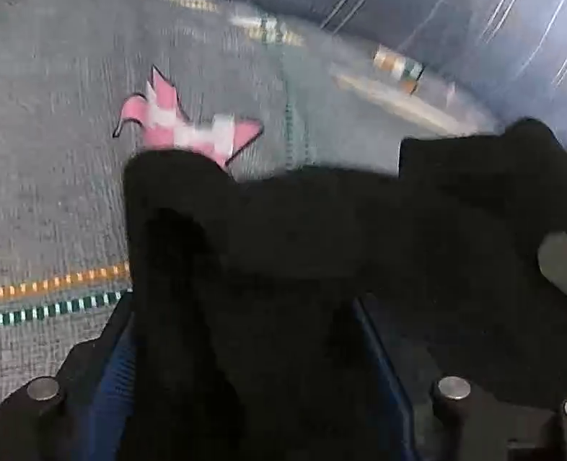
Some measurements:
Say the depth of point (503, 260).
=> Depth: 16.4 cm.
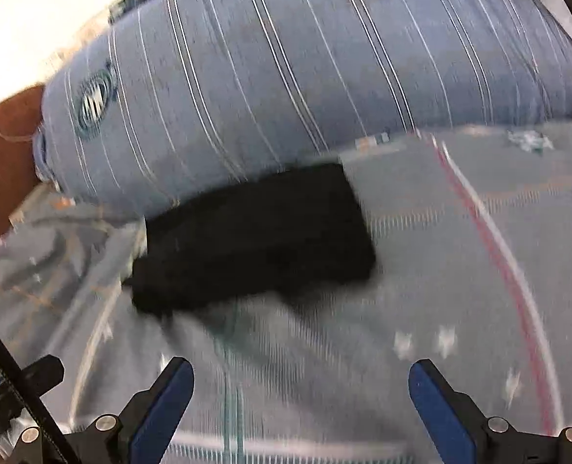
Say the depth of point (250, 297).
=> Depth: 24.5 cm.
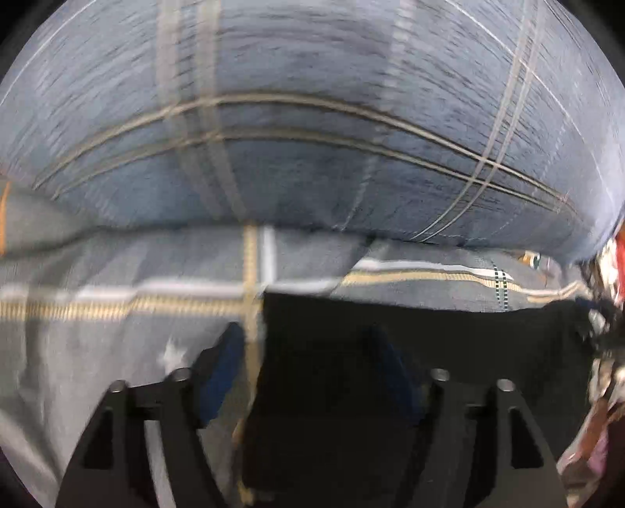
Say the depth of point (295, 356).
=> Depth: 11.7 cm.
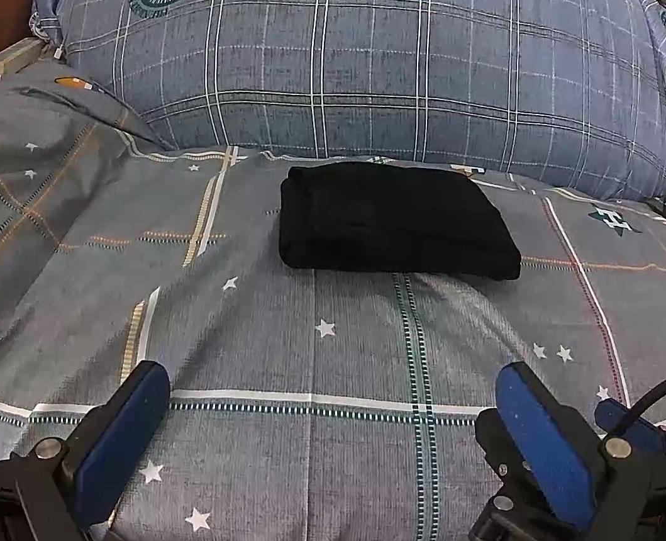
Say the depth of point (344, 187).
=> Depth: 34.7 cm.
